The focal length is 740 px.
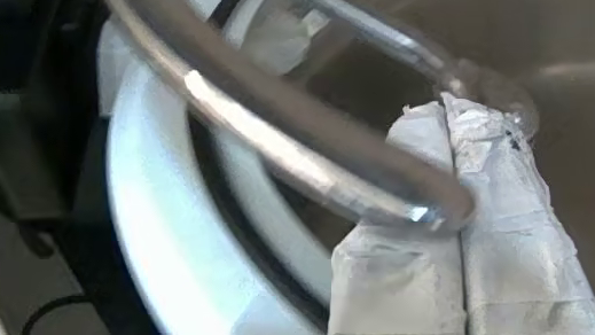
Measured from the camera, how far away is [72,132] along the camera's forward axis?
0.240m

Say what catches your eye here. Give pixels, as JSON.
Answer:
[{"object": "curved steel handle", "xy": [249, 91]}]

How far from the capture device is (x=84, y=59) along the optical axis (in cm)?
23.9

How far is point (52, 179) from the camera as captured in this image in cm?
23.4

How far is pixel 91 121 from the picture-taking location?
25.0 centimetres

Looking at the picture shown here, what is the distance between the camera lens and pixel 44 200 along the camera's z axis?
239 millimetres
